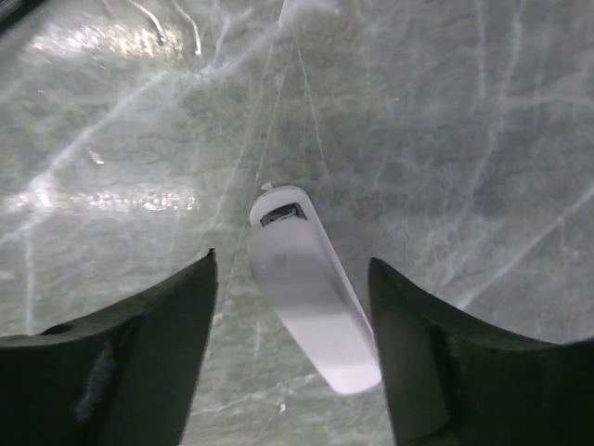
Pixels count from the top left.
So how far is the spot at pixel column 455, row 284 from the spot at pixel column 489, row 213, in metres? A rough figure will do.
Roughly 0.04 metres.
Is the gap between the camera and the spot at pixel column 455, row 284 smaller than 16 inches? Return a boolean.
True
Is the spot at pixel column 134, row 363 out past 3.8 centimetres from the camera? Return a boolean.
True
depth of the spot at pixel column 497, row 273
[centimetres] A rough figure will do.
Roughly 20 centimetres.
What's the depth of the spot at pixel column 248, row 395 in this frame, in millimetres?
Roughly 231 millimetres.
